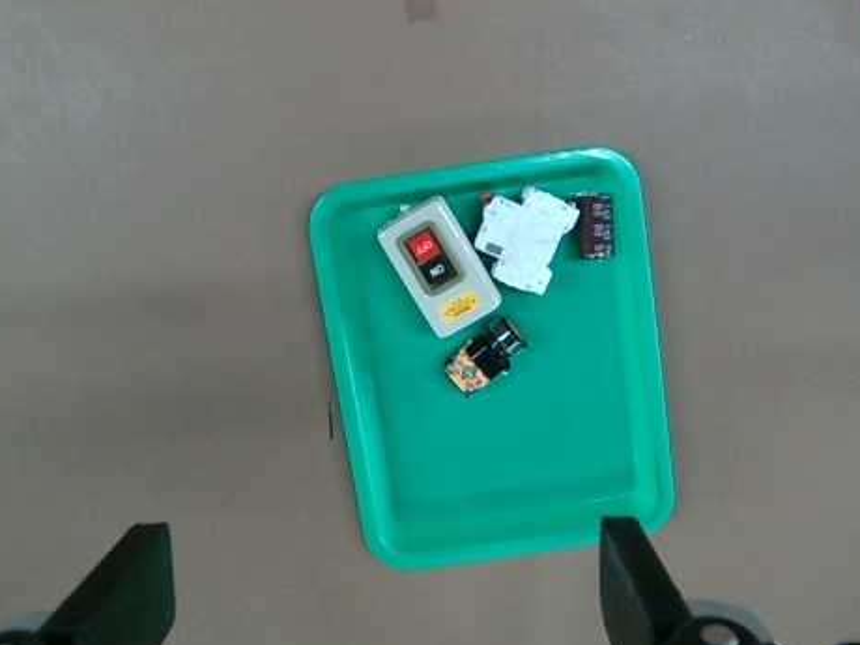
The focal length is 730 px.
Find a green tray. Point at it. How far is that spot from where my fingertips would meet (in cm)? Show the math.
Where the fingertips would meet: at (390, 534), depth ≈ 16.4 cm
Green tray: at (515, 468), depth ≈ 62.5 cm
Ahead = object depth − fingertip depth = 62.5 − 16.4 = 46.1 cm
Right of the fingertips ≈ 7.8 cm
Down from the fingertips ≈ 11.7 cm
Distance = √(ahead² + right² + down²) = √(46.1² + 7.8² + 11.7²) = 48.2 cm
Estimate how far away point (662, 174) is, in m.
0.58
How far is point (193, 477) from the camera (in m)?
0.63
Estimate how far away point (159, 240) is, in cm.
59.3
